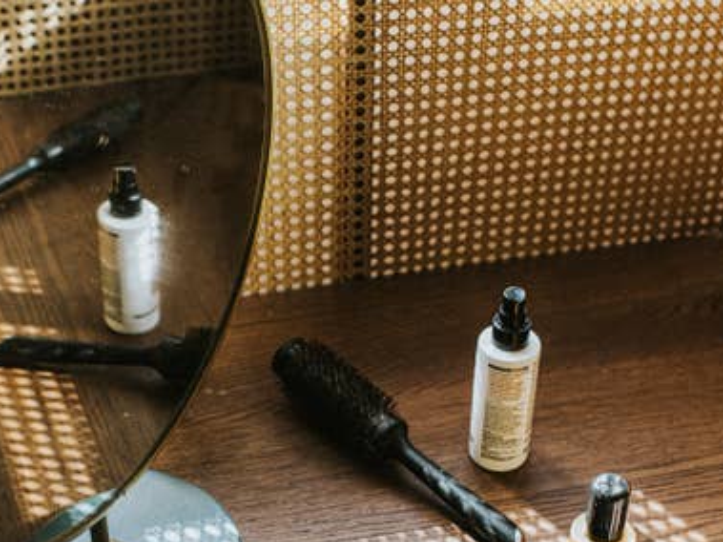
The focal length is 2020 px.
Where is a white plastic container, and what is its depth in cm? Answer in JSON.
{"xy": [504, 386], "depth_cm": 135.3}
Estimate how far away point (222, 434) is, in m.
1.426
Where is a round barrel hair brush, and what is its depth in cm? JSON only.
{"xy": [384, 437], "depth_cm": 138.7}
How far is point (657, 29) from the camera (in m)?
1.489
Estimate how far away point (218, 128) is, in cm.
119.7
